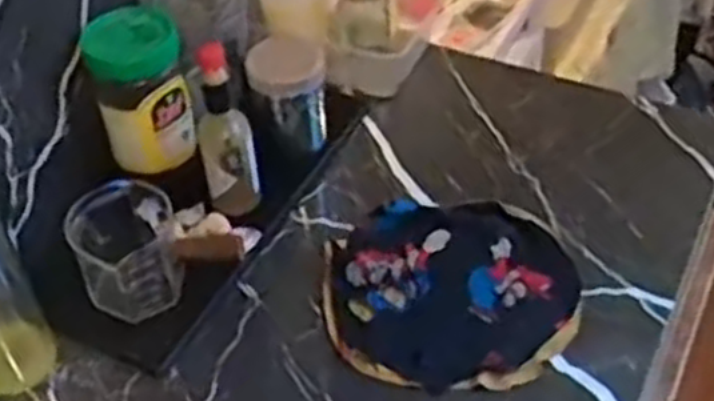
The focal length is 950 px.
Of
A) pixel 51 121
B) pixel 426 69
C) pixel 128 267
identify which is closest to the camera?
pixel 128 267

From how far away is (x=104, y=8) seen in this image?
2.202 feet

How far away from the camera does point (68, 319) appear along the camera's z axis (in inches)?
24.73

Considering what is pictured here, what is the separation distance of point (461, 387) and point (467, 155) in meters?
0.216

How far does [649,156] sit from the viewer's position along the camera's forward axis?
2.431 ft

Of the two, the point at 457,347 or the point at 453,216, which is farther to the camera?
the point at 453,216

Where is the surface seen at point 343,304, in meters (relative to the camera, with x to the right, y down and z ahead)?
(-0.009, 0.070, 0.638)

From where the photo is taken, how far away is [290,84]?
67.8 centimetres

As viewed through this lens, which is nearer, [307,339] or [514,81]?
[307,339]

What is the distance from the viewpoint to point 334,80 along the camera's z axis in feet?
2.617

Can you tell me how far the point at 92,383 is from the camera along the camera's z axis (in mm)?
606

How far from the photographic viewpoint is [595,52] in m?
1.094

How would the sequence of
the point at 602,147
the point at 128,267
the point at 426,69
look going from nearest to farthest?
the point at 128,267 < the point at 602,147 < the point at 426,69

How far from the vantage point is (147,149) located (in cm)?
66.9

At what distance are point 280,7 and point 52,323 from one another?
1.059 ft

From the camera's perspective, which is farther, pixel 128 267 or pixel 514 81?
pixel 514 81

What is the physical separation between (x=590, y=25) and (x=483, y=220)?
0.489 meters

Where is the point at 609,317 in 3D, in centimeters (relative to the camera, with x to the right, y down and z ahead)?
(16.6, 7.7, 62.7)

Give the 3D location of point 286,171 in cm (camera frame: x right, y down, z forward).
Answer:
(-5.6, -2.3, 75.0)

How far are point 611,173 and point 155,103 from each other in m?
0.346

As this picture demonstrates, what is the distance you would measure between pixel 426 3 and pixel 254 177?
28.4cm

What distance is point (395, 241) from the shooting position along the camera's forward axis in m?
0.670

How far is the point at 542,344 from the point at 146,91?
12.45 inches
